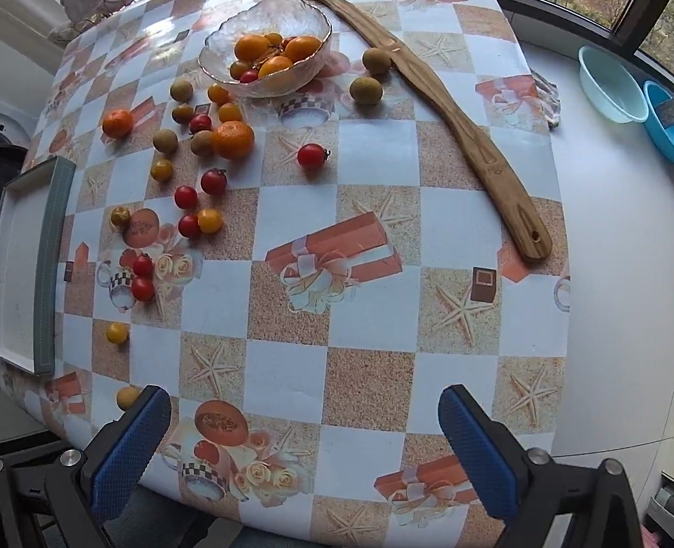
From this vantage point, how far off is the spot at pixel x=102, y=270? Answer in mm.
280 mm
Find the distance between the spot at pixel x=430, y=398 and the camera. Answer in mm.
220 mm
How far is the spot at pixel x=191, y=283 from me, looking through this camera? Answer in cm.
26.1 cm
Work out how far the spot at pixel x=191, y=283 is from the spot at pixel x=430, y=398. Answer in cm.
22.1 cm
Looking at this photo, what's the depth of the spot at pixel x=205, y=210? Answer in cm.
24.9 cm
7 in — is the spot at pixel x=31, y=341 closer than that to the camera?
nope
